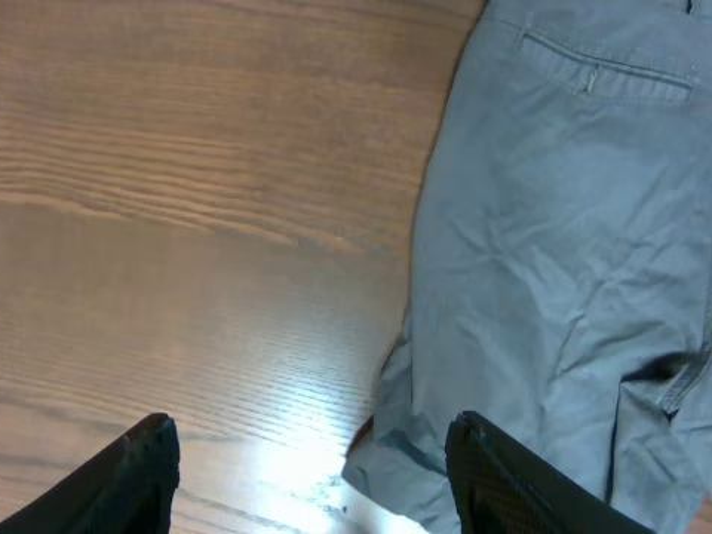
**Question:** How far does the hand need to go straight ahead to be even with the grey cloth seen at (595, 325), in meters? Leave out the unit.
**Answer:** 0.261

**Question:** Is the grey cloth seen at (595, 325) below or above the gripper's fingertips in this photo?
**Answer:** Above

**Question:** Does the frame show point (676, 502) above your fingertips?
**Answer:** No

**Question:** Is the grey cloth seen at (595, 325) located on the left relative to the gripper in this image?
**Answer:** No

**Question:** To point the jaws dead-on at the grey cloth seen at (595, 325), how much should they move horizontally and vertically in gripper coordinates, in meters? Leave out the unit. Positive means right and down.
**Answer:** [0.231, 0.143]

